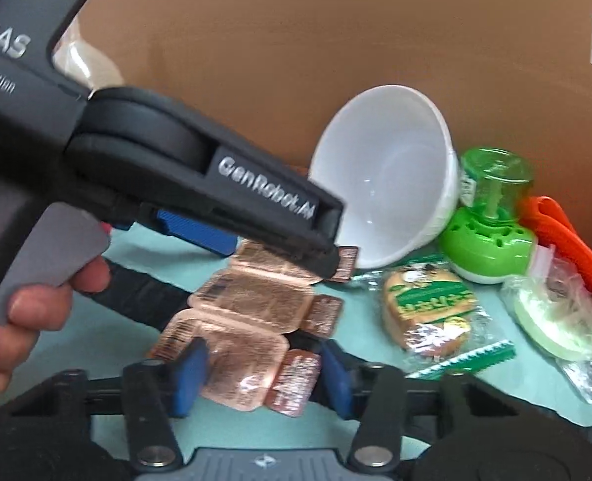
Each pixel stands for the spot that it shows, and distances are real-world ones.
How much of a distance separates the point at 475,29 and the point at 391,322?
0.620ft

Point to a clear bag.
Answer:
(557, 320)

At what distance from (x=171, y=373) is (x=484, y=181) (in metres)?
0.181

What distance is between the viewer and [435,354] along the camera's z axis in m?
0.153

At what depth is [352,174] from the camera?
25.1cm

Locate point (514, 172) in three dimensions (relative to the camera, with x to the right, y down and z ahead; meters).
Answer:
(0.123, -0.040, 0.178)

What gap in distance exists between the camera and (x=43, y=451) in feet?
0.148

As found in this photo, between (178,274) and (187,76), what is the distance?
17.5 centimetres

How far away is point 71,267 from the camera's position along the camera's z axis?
0.099m

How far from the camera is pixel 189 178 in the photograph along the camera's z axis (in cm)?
7.9

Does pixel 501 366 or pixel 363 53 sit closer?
pixel 501 366

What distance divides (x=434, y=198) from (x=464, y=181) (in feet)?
0.080

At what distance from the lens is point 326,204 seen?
10.4cm

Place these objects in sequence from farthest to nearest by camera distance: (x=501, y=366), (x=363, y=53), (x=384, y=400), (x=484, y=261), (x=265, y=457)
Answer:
(x=363, y=53) → (x=484, y=261) → (x=501, y=366) → (x=384, y=400) → (x=265, y=457)

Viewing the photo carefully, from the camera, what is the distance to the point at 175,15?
24.9cm

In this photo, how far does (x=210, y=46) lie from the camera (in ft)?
0.844

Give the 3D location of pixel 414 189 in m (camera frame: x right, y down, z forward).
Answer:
(0.070, -0.031, 0.209)

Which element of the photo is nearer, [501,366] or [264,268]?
[501,366]
